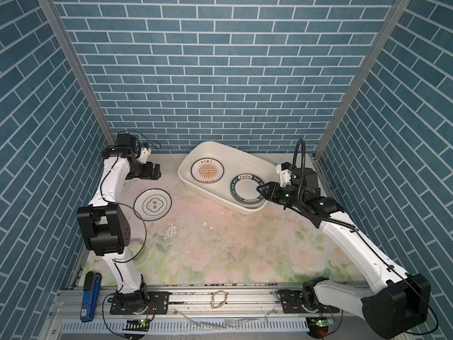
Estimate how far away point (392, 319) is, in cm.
38.9
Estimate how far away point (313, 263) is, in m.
0.850
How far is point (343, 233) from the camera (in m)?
0.495
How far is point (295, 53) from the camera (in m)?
0.840
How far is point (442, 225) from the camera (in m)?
0.601
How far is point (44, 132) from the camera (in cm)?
71.7
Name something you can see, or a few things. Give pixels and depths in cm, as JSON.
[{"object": "orange sunburst plate", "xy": [205, 170], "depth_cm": 113.7}, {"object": "beige rubber band loop", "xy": [213, 295], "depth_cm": 78.3}, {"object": "aluminium base rail", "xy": [65, 303], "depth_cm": 75.9}]
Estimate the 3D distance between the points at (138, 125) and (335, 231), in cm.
100.0
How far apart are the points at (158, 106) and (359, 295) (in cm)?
102.2
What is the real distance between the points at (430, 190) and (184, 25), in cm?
97.6
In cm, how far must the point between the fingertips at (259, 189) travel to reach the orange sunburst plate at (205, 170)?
40.9
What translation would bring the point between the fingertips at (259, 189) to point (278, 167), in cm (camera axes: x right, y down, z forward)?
5.4, -8.1, -5.2
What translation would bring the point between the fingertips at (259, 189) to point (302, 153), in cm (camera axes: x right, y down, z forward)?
6.4, -11.5, -22.3
